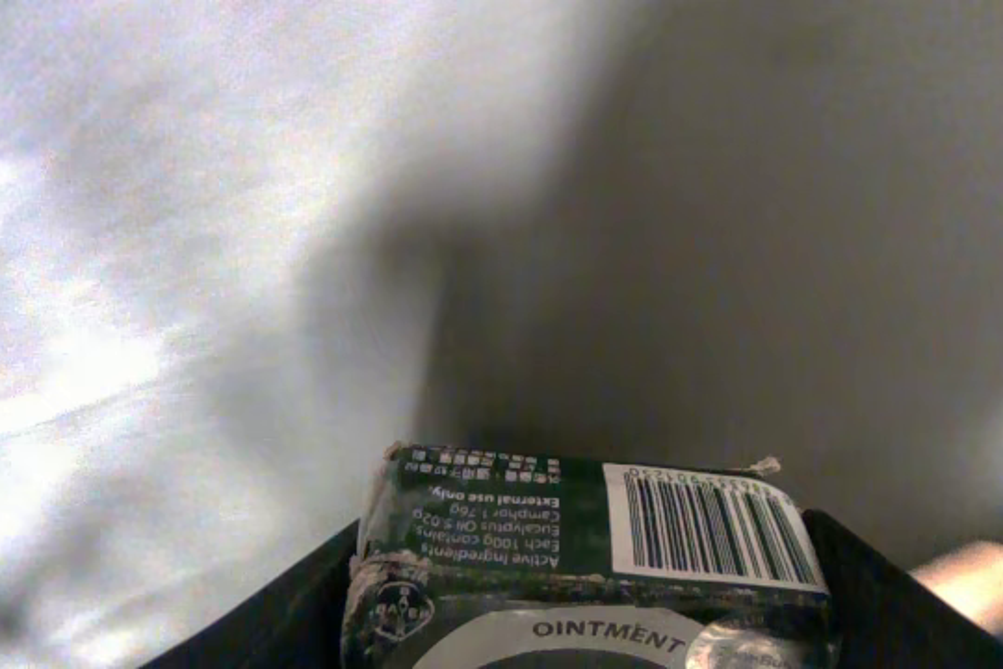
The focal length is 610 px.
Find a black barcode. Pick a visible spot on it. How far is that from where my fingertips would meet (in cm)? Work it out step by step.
Where the fingertips would meet: at (574, 549), depth ≈ 9.5 cm
Black barcode: at (710, 526), depth ≈ 7.3 cm
Ahead = object depth - fingertip depth = 7.3 - 9.5 = -2.2 cm
Right of the fingertips ≈ 1.7 cm
Down from the fingertips ≈ -1.1 cm
Distance = sqrt(ahead^2 + right^2 + down^2) = sqrt((-2.2)^2 + 1.7^2 + (-1.1)^2) = 3.0 cm
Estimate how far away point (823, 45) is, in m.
0.092
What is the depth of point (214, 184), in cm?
7.9
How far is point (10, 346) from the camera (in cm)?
8.1
